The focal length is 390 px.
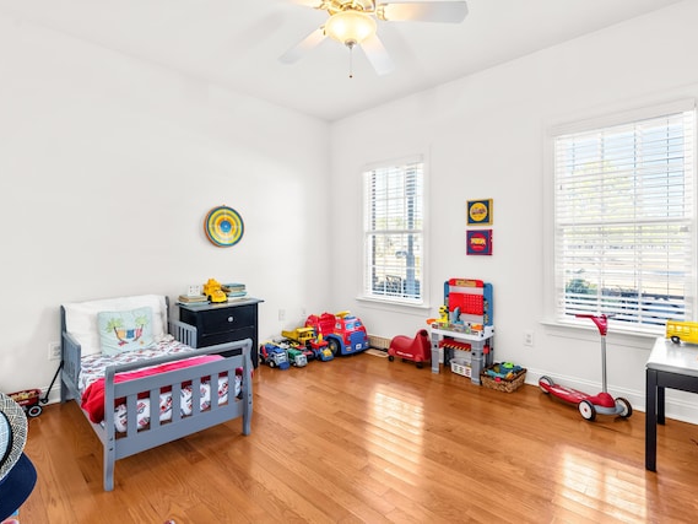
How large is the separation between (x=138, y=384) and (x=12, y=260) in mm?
1700

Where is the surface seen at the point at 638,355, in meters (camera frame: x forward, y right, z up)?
(2.94, 2.19, -0.71)

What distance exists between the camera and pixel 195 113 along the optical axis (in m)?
3.84

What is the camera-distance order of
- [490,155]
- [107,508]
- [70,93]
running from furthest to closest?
[490,155], [70,93], [107,508]

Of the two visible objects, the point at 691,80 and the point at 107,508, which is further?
the point at 691,80

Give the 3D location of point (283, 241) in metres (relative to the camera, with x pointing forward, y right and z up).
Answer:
(4.67, -0.79, 0.25)

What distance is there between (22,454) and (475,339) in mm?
3213

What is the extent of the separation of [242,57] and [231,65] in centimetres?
22

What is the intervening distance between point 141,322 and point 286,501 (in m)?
1.98

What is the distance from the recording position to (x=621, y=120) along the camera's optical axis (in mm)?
2964

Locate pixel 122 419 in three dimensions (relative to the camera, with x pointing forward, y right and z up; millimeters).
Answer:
(2070, -1221, -844)

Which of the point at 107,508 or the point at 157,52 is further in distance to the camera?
the point at 157,52

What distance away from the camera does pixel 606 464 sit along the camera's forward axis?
7.30 feet

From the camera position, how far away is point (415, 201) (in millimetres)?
4389

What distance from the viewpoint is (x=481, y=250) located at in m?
3.76

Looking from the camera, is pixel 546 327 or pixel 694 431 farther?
pixel 546 327

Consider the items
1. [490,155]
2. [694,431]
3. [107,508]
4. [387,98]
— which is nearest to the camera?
[107,508]

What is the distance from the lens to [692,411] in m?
2.71

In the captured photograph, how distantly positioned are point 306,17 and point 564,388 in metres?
3.52

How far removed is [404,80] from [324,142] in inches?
60.1

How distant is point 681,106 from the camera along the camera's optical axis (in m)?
2.72

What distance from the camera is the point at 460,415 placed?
9.41ft

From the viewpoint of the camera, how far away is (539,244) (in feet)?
11.2
